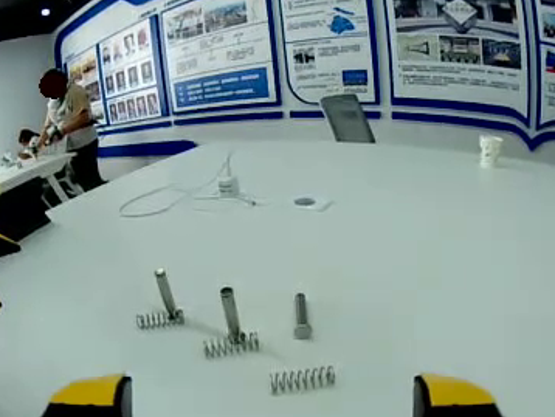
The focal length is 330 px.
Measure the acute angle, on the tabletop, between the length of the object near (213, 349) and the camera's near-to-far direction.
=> 83 deg
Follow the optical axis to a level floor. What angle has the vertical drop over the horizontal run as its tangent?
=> 21 deg
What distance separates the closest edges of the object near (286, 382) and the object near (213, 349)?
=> 3.8 centimetres
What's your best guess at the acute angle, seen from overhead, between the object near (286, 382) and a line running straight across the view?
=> 0 deg
